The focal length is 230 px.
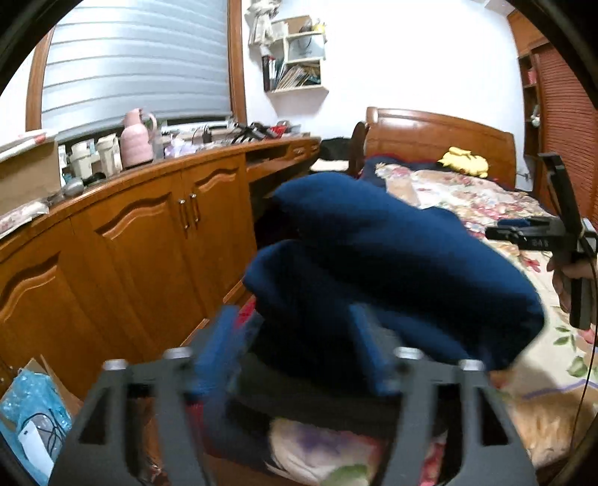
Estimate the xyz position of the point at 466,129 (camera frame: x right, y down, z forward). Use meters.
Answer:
(1.481, -1.041, 1.336)

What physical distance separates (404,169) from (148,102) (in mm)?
1677

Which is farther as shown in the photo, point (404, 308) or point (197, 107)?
point (197, 107)

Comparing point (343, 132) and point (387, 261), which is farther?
point (343, 132)

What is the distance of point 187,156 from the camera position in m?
0.720

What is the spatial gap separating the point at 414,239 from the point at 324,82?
204.0 centimetres

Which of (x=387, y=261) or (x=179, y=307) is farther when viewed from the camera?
(x=179, y=307)

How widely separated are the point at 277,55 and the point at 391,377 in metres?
2.326

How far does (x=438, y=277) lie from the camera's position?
10.1cm

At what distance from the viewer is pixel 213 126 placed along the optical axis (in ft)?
4.170

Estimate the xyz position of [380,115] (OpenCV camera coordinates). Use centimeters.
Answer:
(74.9, -115.8, 161.5)

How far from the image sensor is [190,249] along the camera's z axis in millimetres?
772

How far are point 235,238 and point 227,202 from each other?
0.178 meters

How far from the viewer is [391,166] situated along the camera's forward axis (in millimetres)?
1463

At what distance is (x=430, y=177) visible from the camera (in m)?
1.307

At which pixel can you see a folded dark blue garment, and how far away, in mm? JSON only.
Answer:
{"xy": [392, 269], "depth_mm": 112}

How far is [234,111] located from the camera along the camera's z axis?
1.463m

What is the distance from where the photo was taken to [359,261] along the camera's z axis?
119 mm
